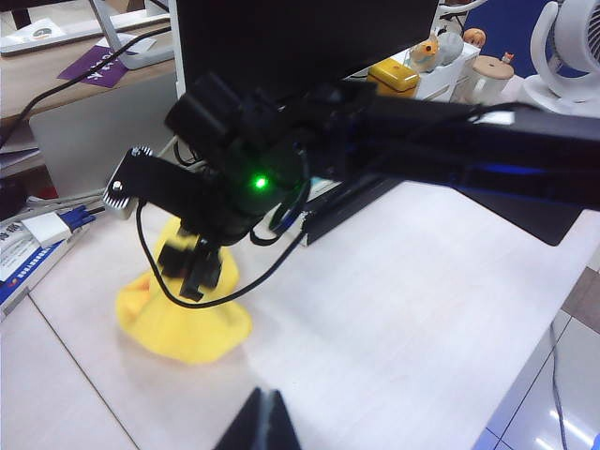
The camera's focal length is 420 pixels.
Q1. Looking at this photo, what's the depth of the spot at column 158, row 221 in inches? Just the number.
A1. 25.5

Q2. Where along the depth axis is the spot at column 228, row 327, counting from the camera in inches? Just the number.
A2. 20.3

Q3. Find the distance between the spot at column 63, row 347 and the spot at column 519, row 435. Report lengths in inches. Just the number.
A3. 48.5

